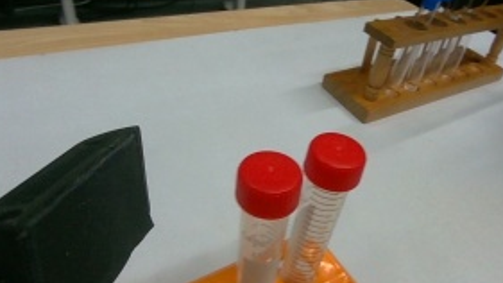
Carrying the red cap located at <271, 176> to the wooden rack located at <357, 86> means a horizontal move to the right in the frame.
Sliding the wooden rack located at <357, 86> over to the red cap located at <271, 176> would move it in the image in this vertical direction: down.
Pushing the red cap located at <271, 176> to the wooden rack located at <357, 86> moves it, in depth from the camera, farther
